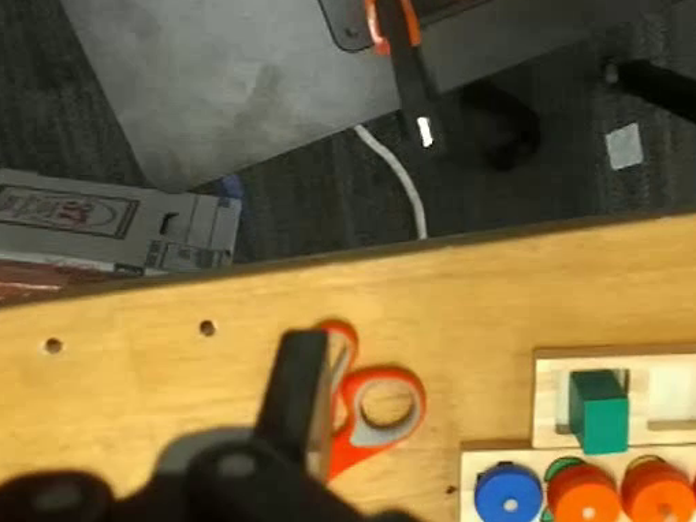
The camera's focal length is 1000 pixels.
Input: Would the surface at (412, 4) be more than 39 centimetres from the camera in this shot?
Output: yes
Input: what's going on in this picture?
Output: a dark gripper is over a wooden table with some orange-handled scissors and colorful wooden block toys, with a cardboard box and a gray surface beyond the table's edge.
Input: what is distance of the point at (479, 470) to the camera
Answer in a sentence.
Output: The point at (479, 470) appears at a camera distance of 55 centimetres.
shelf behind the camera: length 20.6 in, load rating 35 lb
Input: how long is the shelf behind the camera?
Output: 20.6 in
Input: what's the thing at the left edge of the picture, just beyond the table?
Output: a cardboard box
